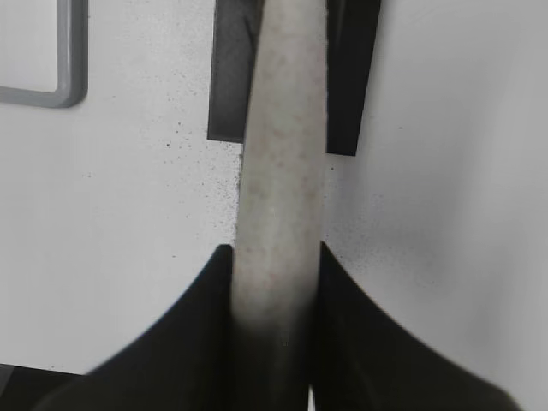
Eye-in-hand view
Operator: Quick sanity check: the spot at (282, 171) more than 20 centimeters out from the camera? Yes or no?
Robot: no
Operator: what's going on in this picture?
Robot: dark gripper fingers are holding a long, blurry grey object over a pale surface with dark specks, with a flat black piece behind it and a grey rounded corner at the top left.
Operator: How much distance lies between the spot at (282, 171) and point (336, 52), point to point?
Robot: around 13.8 centimeters
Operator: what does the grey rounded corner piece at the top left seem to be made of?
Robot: it looks like it could be plastic, or maybe painted metal.
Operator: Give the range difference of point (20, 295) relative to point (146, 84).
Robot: around 3.6 centimeters
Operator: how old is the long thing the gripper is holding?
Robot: i can't tell how old it is from a photo.
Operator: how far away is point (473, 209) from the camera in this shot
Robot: around 22.5 centimeters
